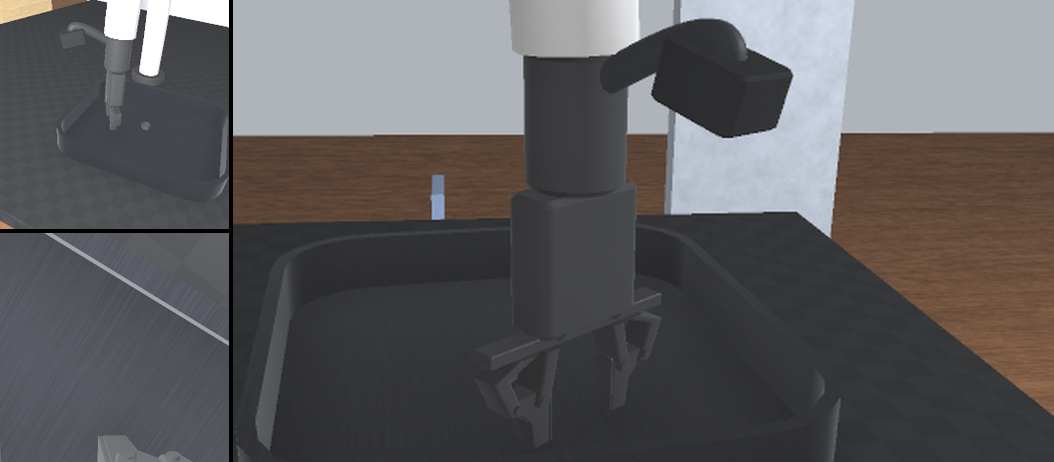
estimated depth of the surface at [14, 244]	154 mm
estimated depth of the surface at [140, 409]	173 mm
estimated depth of the surface at [22, 315]	159 mm
estimated depth of the surface at [206, 377]	174 mm
estimated depth of the surface at [89, 315]	163 mm
estimated depth of the surface at [173, 369]	172 mm
the surface at [68, 359] distance from lens	165 mm
est. distance the surface at [173, 369] to the surface at [22, 315]	61 mm
